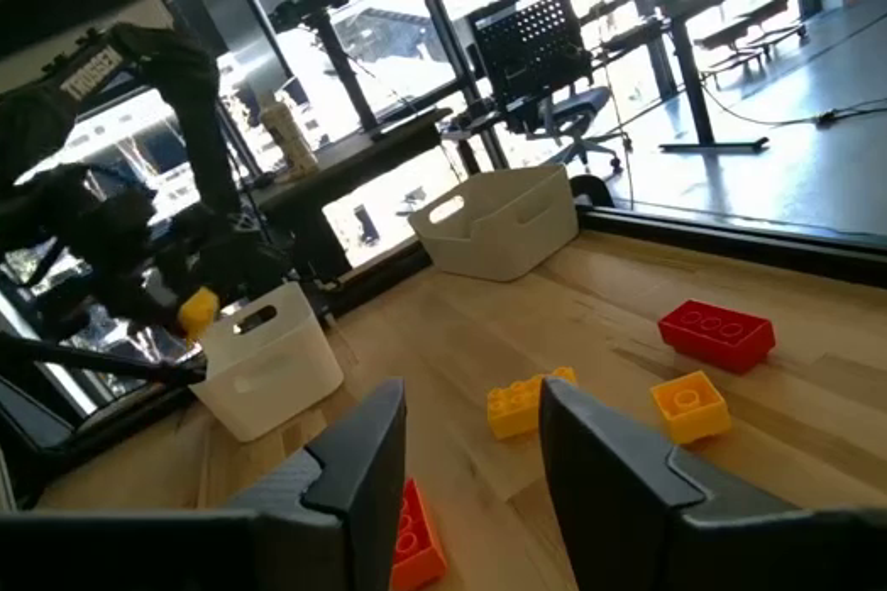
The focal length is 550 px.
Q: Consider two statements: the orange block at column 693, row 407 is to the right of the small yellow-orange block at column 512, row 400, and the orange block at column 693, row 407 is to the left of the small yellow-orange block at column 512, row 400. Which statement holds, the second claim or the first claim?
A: the first claim
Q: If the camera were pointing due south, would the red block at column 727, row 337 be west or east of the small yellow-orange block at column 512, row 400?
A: west
